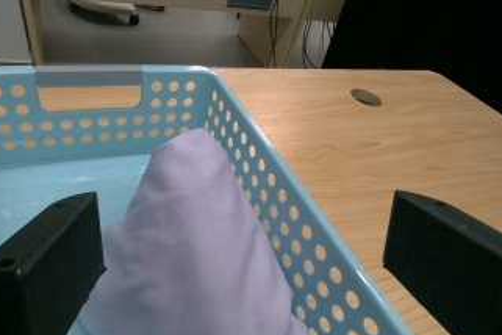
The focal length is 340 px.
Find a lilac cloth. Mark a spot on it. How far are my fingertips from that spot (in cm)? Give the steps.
Where the fingertips would meet: at (237, 210), depth ~ 11.4 cm
Lilac cloth: at (186, 313), depth ~ 14.9 cm
Ahead = object depth - fingertip depth = 14.9 - 11.4 = 3.5 cm
Right of the fingertips ~ -1.9 cm
Down from the fingertips ~ 4.8 cm
Straight-line distance = sqrt(ahead**2 + right**2 + down**2) = sqrt(3.5**2 + (-1.9)**2 + 4.8**2) = 6.2 cm
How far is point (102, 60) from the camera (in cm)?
159.0
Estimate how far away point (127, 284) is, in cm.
16.5
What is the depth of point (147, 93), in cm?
28.9
